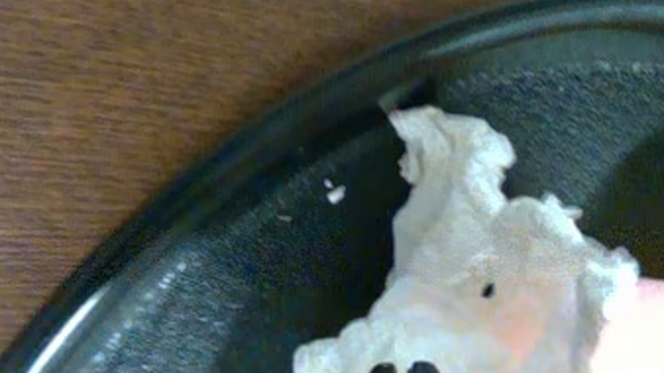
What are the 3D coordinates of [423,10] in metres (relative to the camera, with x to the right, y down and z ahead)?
(0.022, -0.043, 0.152)

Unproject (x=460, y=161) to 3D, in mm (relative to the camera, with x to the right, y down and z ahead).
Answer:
(28, -5, 136)

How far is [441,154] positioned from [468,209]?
0.049ft

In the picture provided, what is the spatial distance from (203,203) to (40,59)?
0.04 meters

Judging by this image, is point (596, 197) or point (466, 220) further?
point (596, 197)

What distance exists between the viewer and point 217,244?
0.14 m

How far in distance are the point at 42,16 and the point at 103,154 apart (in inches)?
1.13

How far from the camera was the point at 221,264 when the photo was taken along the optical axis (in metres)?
0.14

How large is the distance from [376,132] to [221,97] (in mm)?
35

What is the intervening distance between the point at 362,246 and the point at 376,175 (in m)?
0.02

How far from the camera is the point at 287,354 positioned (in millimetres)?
145

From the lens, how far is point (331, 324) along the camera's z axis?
0.15 metres

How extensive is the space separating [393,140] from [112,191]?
0.198 ft

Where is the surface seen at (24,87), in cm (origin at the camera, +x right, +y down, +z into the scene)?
(-5.9, -1.9, 13.1)

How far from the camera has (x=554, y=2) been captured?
14.1 centimetres

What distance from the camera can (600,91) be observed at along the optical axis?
0.525ft

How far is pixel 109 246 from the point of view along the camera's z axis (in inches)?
5.04

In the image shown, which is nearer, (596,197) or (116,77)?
(116,77)

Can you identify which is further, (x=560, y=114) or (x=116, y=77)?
(x=560, y=114)

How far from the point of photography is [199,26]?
138 millimetres

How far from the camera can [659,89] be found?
6.52 inches
